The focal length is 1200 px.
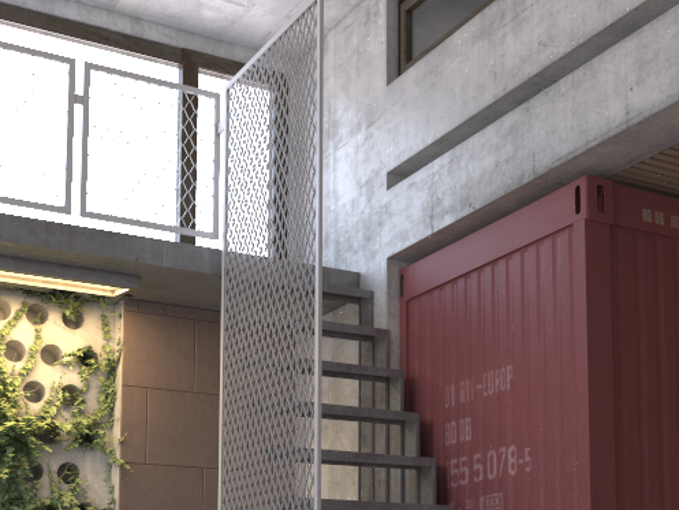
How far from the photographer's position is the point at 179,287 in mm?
7851

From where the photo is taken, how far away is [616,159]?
19.9 feet

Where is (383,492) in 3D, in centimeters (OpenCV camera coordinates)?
(26, 145, 731)

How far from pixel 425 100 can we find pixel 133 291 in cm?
223

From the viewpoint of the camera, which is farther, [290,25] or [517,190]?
[290,25]

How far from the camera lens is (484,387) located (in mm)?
6682

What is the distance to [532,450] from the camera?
6159 millimetres

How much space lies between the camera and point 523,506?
6142 mm

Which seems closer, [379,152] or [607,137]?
[607,137]

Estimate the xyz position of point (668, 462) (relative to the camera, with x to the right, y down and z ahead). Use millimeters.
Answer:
(1679, 1039, 5938)

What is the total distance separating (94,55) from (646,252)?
4.27 m

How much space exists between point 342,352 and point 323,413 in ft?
3.79

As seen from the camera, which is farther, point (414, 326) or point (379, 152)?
point (379, 152)

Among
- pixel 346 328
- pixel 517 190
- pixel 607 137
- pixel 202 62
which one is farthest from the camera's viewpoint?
pixel 202 62

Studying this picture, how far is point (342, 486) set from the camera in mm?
7818

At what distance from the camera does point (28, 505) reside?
7.58m

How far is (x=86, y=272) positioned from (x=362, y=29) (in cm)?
253

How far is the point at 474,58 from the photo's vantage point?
708 cm

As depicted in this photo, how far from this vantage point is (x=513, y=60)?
6.70 meters

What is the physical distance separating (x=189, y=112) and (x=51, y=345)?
1.97 meters

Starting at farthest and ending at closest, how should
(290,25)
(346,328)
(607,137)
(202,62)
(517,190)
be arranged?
(202,62), (346,328), (290,25), (517,190), (607,137)

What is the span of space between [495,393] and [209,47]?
3782mm

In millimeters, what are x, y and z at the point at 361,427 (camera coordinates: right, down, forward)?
(133, 1096, 7691)
